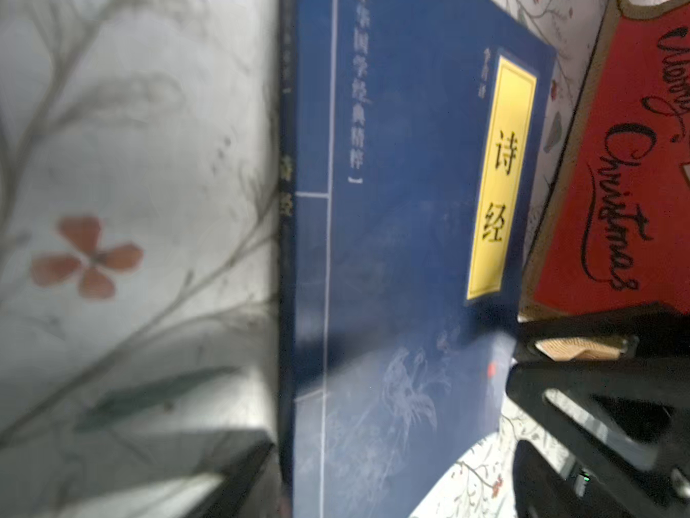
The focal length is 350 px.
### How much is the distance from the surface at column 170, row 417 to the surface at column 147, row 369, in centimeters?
1.2 centimeters

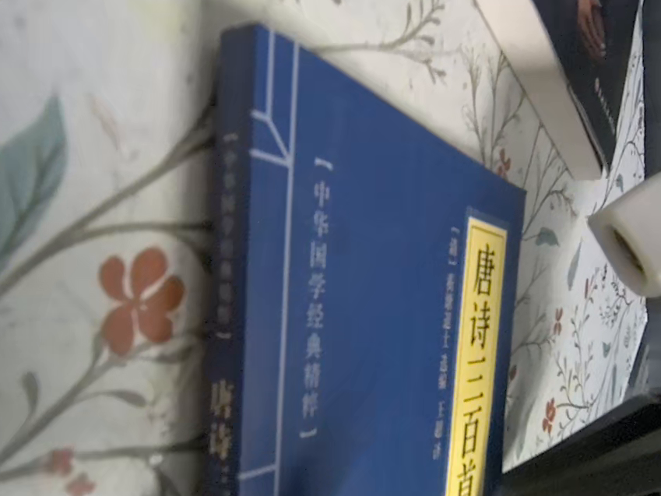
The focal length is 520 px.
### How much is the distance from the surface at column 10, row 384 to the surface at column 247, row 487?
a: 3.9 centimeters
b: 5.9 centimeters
a: 3.9 centimeters

